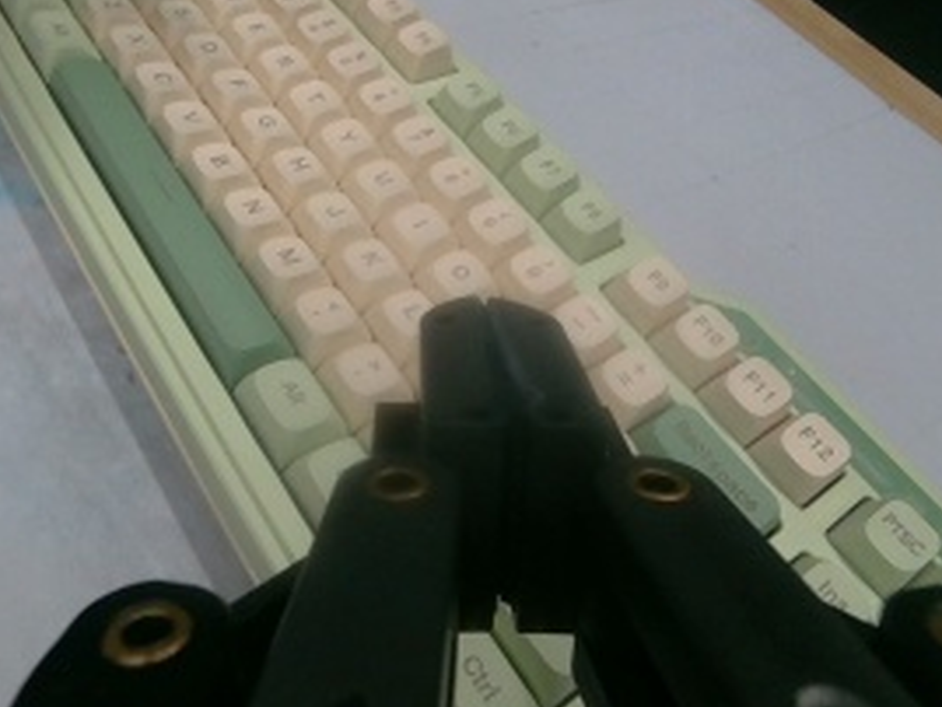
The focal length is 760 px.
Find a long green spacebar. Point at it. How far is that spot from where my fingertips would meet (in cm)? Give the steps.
Where the fingertips would meet: at (482, 387), depth ≈ 11.2 cm
Long green spacebar: at (236, 327), depth ≈ 17.7 cm
Ahead = object depth - fingertip depth = 17.7 - 11.2 = 6.5 cm
Right of the fingertips ≈ -5.2 cm
Down from the fingertips ≈ -1.0 cm
Straight-line distance = √(ahead² + right² + down²) = √(6.5² + (-5.2)² + (-1.0)²) = 8.4 cm
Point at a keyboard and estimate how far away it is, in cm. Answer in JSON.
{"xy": [302, 176], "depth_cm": 20.9}
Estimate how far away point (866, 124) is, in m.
0.368
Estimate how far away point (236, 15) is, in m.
0.248
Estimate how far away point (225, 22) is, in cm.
24.7
